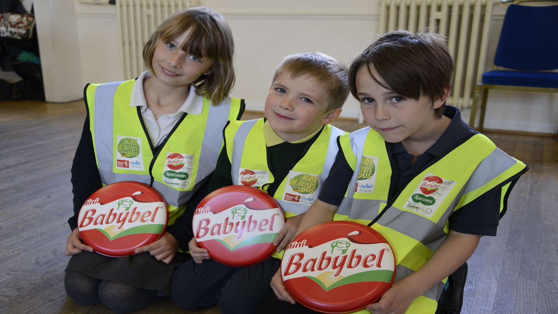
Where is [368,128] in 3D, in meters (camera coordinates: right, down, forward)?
(0.25, -0.08, 1.28)

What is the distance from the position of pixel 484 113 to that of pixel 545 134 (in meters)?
0.54

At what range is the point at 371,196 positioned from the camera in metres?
1.24

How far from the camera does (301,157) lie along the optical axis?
1403 millimetres

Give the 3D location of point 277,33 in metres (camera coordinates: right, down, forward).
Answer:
(-0.02, -1.26, 4.61)

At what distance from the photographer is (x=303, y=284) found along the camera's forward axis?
111cm

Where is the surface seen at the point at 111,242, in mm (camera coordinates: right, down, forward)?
(-503, 258, 1354)

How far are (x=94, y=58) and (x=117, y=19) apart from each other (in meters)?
0.64

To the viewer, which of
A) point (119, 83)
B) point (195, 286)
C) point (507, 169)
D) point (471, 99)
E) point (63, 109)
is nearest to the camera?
point (507, 169)

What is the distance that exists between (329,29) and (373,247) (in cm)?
362

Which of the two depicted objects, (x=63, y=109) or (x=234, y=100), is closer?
(x=234, y=100)

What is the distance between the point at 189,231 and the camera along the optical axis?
1535mm

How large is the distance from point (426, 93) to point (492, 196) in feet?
0.98

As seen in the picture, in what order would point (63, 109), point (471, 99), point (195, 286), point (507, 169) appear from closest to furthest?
point (507, 169) → point (195, 286) → point (471, 99) → point (63, 109)

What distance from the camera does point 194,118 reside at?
1.54 m

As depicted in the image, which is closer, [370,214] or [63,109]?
[370,214]

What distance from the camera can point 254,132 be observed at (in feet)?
4.79

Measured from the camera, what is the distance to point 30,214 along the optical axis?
6.64 ft

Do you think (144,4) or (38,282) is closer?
(38,282)

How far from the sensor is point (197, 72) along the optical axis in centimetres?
152

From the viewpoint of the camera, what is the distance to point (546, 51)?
139 inches

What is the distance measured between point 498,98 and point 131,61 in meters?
3.94

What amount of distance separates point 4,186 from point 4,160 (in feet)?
1.91
